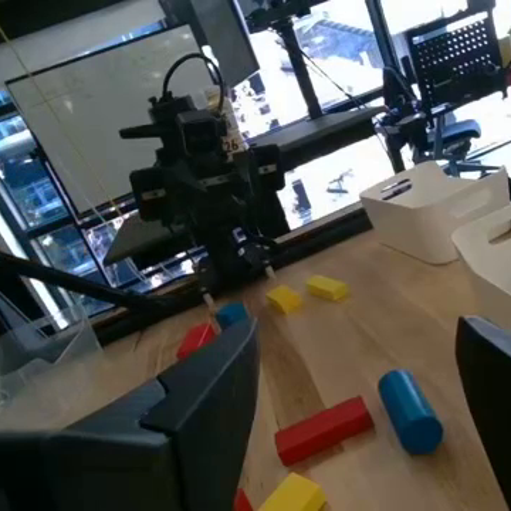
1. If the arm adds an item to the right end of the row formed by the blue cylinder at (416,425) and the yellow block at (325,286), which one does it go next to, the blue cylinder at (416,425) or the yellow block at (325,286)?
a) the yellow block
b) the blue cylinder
b
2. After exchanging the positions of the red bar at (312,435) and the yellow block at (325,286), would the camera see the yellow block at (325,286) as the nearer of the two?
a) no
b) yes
b
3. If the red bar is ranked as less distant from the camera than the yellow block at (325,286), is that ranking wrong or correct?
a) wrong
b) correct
b
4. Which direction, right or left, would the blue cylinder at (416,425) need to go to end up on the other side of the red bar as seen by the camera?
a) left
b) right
a
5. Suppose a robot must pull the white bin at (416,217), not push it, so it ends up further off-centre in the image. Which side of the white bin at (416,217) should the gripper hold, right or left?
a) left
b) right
b
